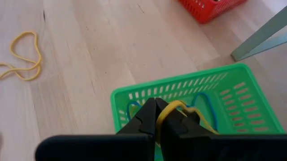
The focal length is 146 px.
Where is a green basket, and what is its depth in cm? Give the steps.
Pixel: (134, 91)
Edges: (110, 100), (265, 98)
Span in pixels = sqrt((265 - 110)^2 + (100 - 98)^2) = 155 px
Real span: about 15.7 cm
Depth = focal length * real span / span in pixels = 146 * 15.7 / 155 = 14.8 cm
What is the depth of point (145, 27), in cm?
25.1
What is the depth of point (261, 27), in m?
0.17
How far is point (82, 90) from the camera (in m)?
0.21
